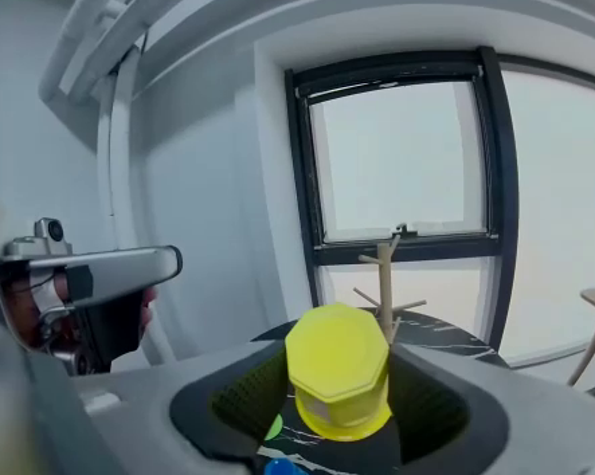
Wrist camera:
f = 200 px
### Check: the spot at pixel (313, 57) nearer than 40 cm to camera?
No.

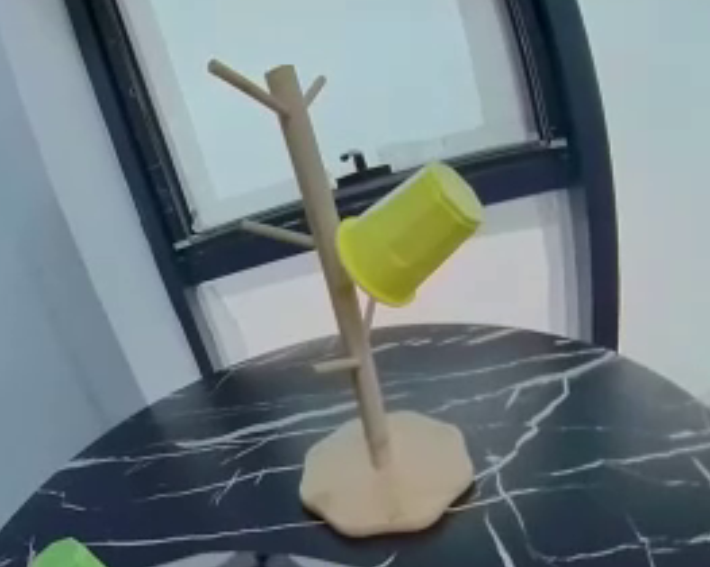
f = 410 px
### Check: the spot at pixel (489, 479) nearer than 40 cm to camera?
Yes.

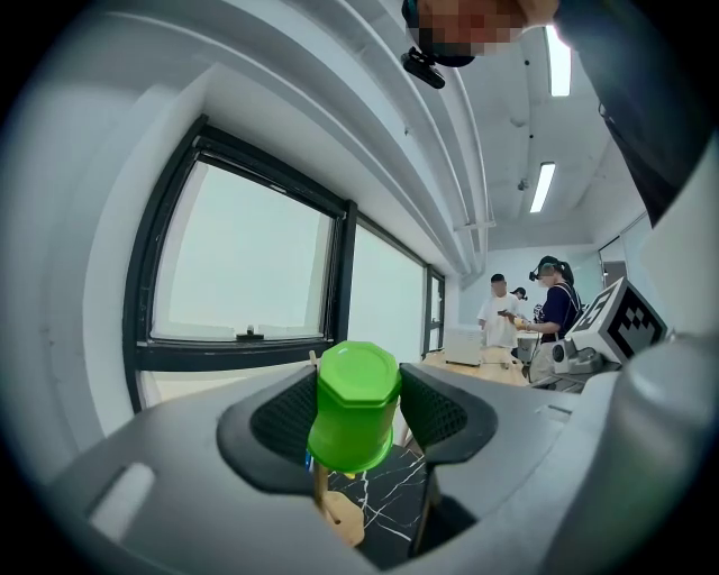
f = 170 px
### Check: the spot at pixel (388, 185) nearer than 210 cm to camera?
Yes.

